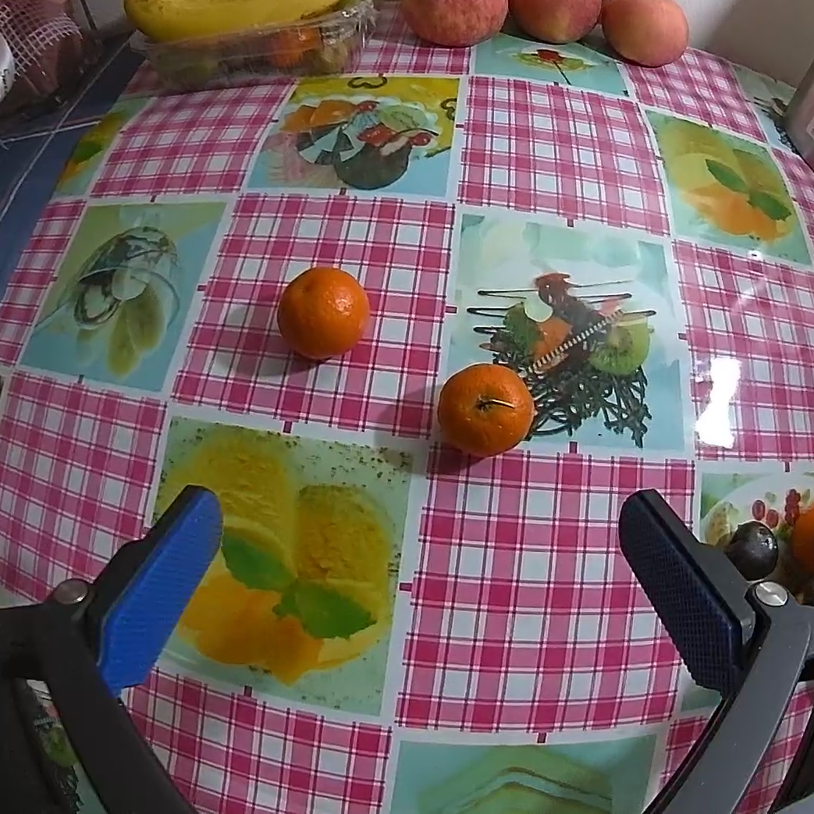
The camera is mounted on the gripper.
What's the minimum gripper opening that fits around the orange at (323,304)?
a: 7.9 cm
b: 3.8 cm
c: 33.9 cm
d: 16.4 cm
b: 3.8 cm
how far the small dark fruit at (752,551) from the orange at (323,304)
a: 21.4 cm
b: 45.8 cm
a: 21.4 cm
